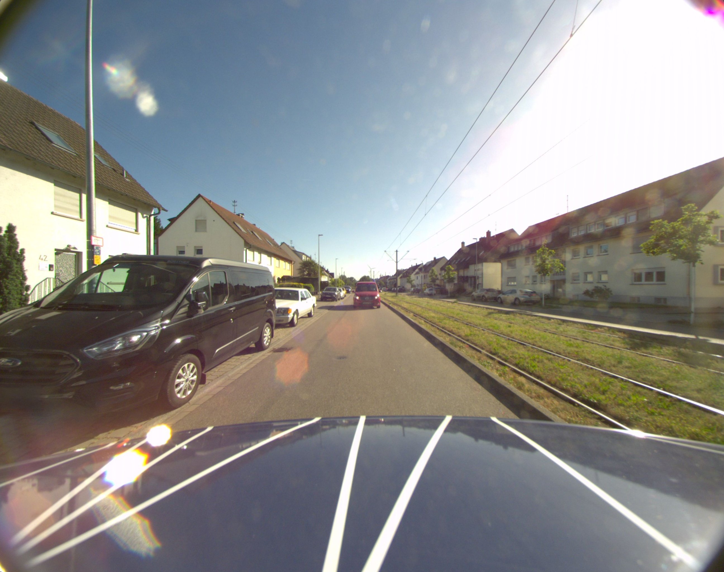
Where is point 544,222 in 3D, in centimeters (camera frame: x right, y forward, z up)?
(2739, 3837, 1005)

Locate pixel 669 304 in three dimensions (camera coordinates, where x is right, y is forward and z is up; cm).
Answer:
(2296, 1908, -118)

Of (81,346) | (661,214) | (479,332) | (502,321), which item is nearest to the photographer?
(81,346)

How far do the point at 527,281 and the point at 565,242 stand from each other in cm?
802

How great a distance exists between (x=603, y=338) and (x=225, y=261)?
2850cm

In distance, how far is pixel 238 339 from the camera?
4.81 metres

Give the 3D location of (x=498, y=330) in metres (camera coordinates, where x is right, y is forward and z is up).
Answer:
(5.18, 9.74, -1.59)

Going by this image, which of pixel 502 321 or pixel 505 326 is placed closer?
pixel 505 326

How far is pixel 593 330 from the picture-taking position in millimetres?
9343

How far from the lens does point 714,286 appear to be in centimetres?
1773

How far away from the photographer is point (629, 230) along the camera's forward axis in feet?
71.1

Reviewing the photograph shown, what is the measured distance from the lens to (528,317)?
13.1m

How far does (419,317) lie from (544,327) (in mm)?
5484

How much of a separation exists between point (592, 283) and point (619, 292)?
271cm

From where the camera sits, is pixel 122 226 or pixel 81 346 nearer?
pixel 81 346

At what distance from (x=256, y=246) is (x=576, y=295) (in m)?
34.9

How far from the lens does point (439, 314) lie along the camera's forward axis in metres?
15.2

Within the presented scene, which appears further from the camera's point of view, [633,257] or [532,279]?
[532,279]

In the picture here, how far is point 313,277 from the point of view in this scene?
1389 inches

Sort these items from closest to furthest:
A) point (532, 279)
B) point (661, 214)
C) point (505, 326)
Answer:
point (505, 326)
point (661, 214)
point (532, 279)

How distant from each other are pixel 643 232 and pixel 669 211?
225 centimetres

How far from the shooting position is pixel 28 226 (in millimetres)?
9173

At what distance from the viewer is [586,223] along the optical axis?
26298 mm
